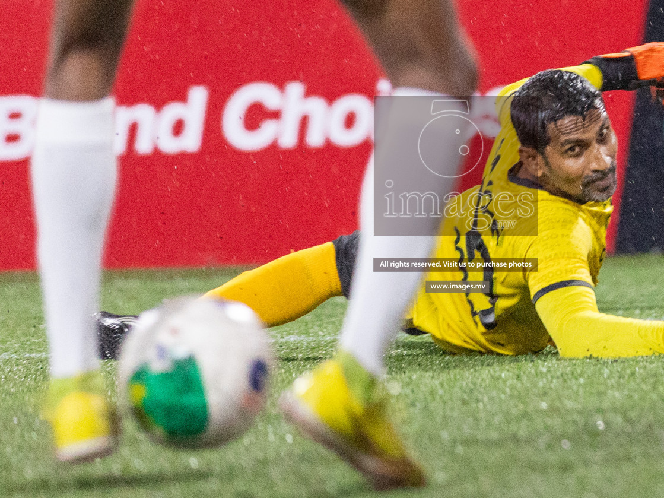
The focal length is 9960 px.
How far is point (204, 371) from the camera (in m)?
14.012
